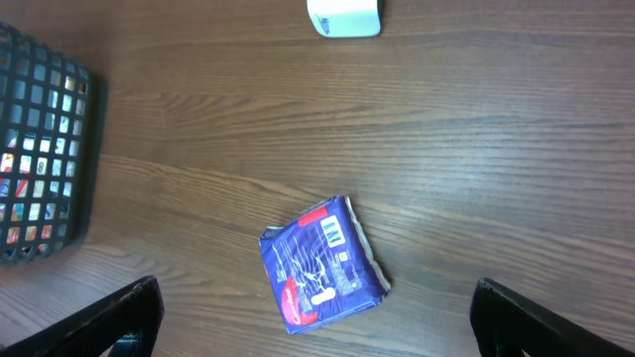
[request] Tell me the width of the purple pack in the real world.
[reply] I'd put it at 4.9 inches.
[request] What depth does the camera see the purple pack at?
[reply] 14.1 inches from the camera.
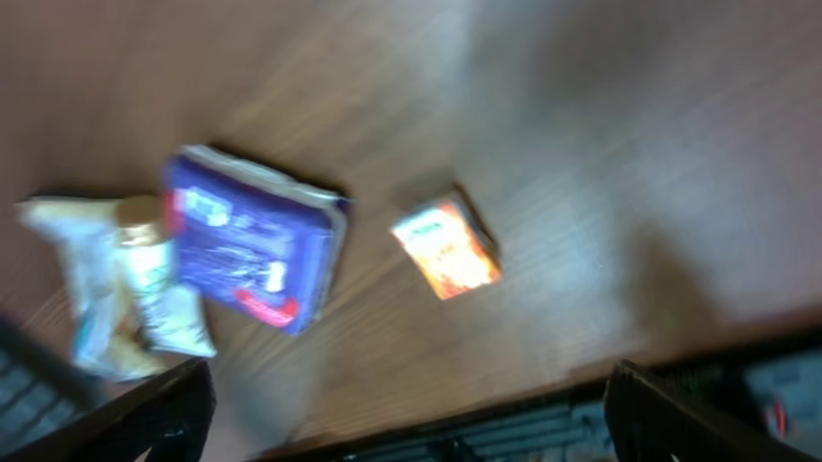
[request] Tell me the width of the small orange packet in the real world.
[reply] I'd put it at 2.1 inches.
[request] What depth does the camera see the small orange packet at?
[reply] 11.7 inches from the camera.
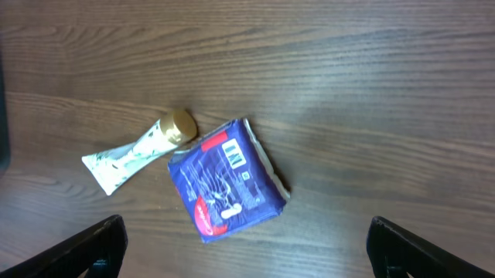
[request] What depth does the camera see the purple pack at?
[reply] 12.2 inches from the camera.
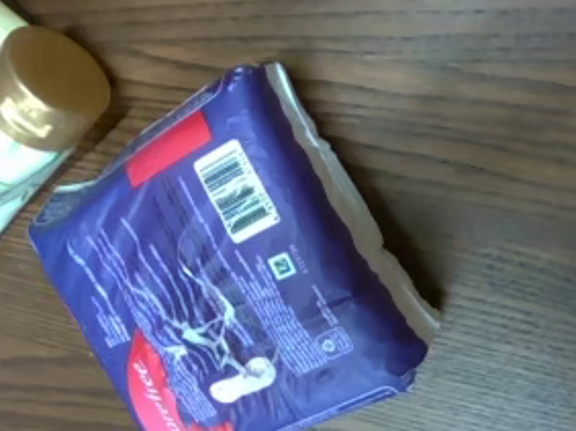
[request] What depth does the camera see the purple pack at?
[reply] 9.4 inches from the camera.
